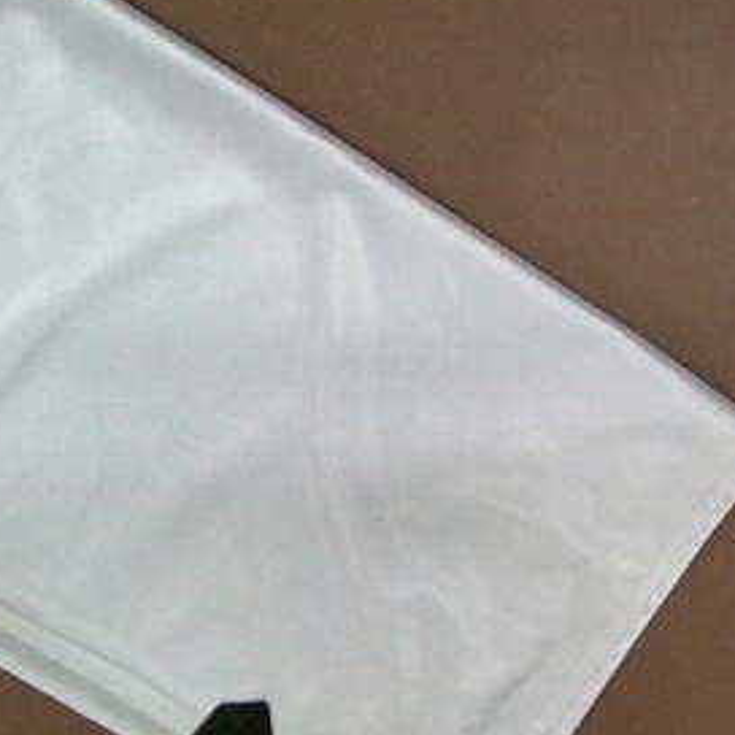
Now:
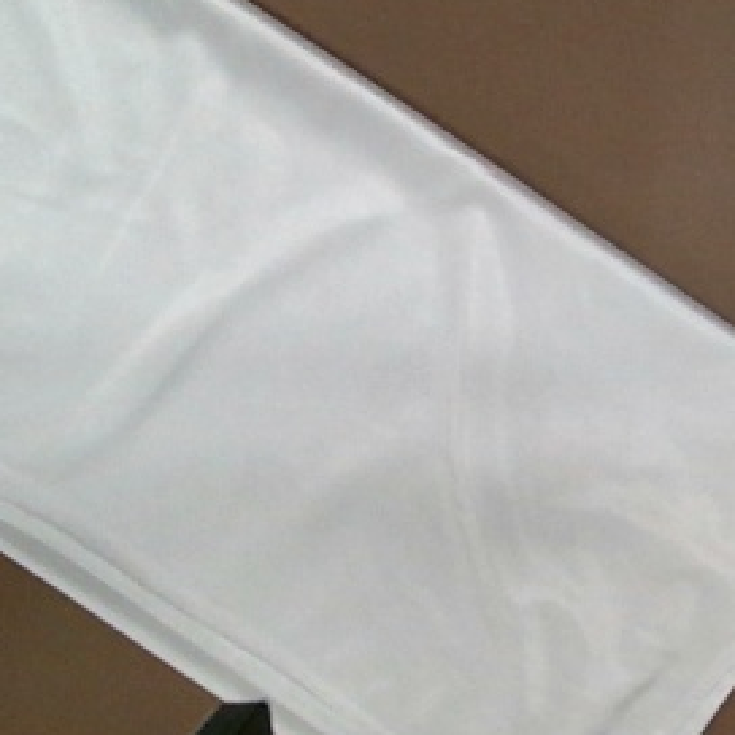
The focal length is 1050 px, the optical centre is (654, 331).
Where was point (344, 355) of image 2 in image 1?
[202, 349]
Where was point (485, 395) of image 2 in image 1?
[351, 388]
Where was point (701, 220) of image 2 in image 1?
[569, 205]
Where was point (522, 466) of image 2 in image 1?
[392, 459]
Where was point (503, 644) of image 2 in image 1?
[377, 641]
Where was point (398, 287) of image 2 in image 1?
[257, 278]
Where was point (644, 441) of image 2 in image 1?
[516, 430]
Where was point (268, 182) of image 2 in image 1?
[115, 169]
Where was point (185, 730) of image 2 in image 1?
out of view
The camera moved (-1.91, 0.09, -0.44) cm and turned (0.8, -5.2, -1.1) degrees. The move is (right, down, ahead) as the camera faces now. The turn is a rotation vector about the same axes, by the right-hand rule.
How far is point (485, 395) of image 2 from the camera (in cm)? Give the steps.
Same point in image 1: (351, 388)
Lens distortion: small
Corrected for the turn = (351, 388) rotated by (-0.8, 5.2, 1.1) degrees = (451, 397)
Parallax in x = 451 − 485 = -34 px
Pixels from centre = 451 − 654 = -203 px
Depth = (focal length × move right − pixels from centre × move ahead) ÷ parallax = (1050 × (-1.91) − (-203) × (-0.44)) ÷ (-34) = (-2005.5 − 89.32) ÷ (-34) = -2094.82 ÷ (-34) = 61.6 cm
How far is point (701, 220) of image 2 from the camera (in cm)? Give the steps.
Same point in image 1: (569, 205)
Lens distortion: small
Corrected for the turn = (569, 205) rotated by (-0.8, 5.2, 1.1) degrees = (667, 220)
Parallax in x = 667 − 701 = -34 px
Pixels from centre = 667 − 654 = 13 px
Depth = (focal length × move right − pixels from centre × move ahead) ÷ parallax = (1050 × (-1.91) − 13 × (-0.44)) ÷ (-34) = (-2005.5 − (-5.72)) ÷ (-34) = -1999.78 ÷ (-34) = 58.8 cm
